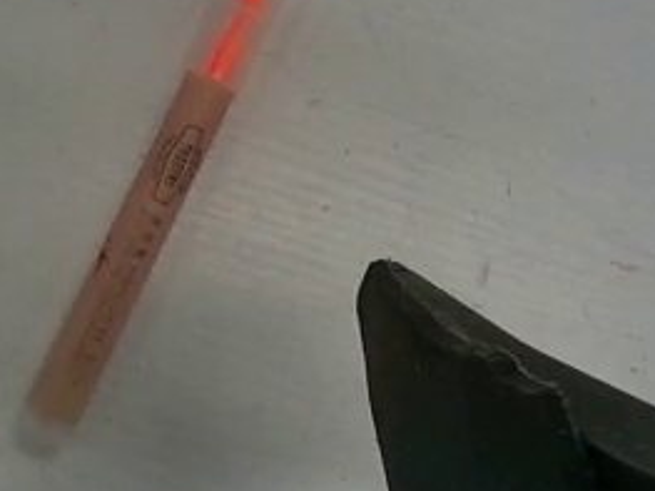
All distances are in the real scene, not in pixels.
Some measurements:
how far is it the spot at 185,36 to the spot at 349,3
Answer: Straight line: 0.036 meters.
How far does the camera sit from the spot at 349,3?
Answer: Depth: 0.213 meters.
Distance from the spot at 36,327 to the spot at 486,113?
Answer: Roughly 0.106 meters.
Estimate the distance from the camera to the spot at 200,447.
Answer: I'd estimate 0.203 meters.
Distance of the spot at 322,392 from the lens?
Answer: Somewhere near 0.208 meters.
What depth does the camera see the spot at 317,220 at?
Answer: It's roughly 0.210 meters from the lens.
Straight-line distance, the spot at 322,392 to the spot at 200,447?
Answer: Looks like 0.028 meters.
